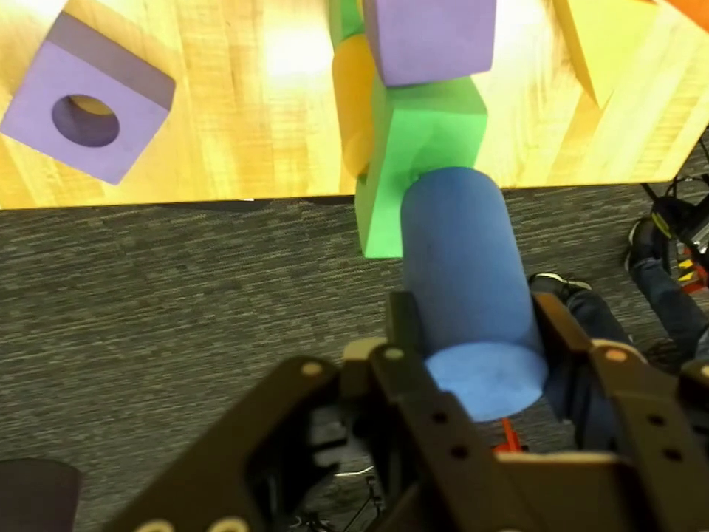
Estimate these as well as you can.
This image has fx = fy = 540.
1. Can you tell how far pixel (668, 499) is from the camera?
7.3 cm
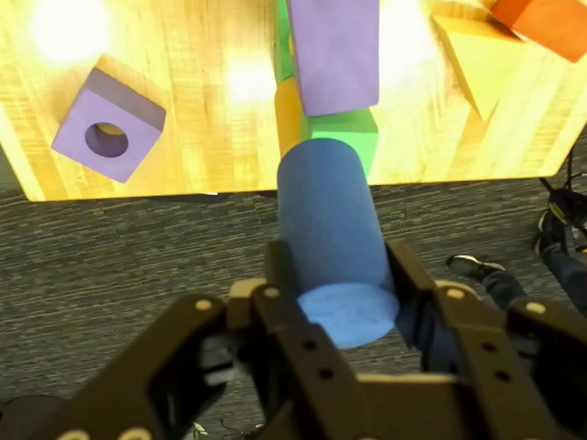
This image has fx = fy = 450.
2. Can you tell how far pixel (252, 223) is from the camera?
212.9 cm
